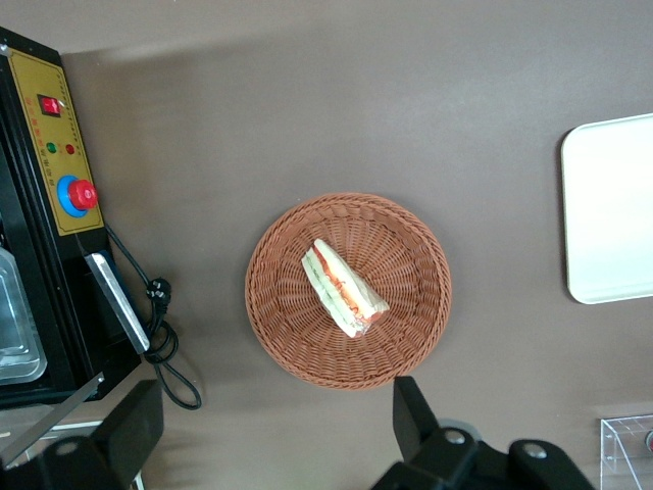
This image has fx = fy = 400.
pixel (169, 196) observed depth ... 60 cm.
farther from viewpoint pixel (22, 54) vs pixel (504, 347) ... Pixel (504, 347).
nearer item, pixel (345, 59) vs pixel (236, 312) ... Pixel (345, 59).
range to pixel (297, 98) ... 57 cm.
camera range to pixel (600, 29) ... 53 cm.
